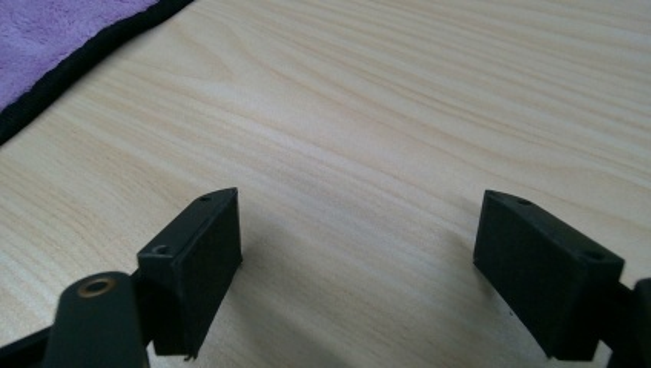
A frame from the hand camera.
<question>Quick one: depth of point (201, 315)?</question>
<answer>Somewhere near 0.064 m.</answer>
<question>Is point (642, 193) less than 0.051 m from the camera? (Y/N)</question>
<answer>N</answer>
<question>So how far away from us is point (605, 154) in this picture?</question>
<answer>It's 0.123 m away.</answer>
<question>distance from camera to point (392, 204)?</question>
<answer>Approximately 0.113 m.</answer>
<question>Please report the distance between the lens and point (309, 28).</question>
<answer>It's about 0.160 m away.</answer>
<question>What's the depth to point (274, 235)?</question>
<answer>0.107 m or so.</answer>
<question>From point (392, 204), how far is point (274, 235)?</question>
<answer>Around 0.041 m.</answer>
